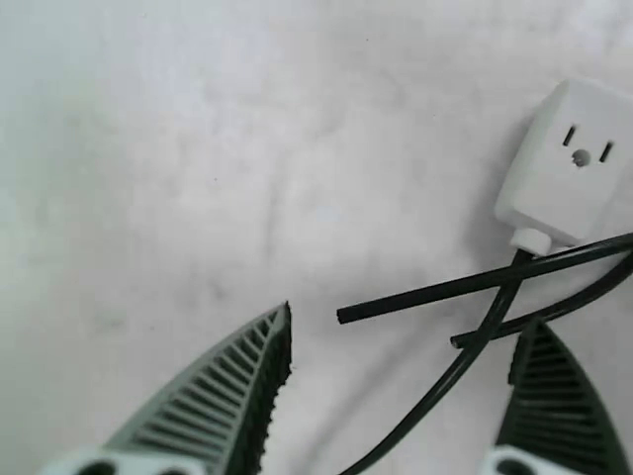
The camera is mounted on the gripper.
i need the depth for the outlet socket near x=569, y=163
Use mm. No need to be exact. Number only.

126

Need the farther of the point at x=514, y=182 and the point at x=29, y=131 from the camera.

point at x=29, y=131

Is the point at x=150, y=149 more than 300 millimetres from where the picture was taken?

no

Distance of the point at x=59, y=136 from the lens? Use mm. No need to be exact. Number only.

162

